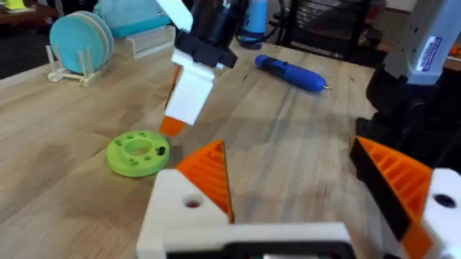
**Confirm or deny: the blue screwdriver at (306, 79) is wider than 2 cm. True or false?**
true

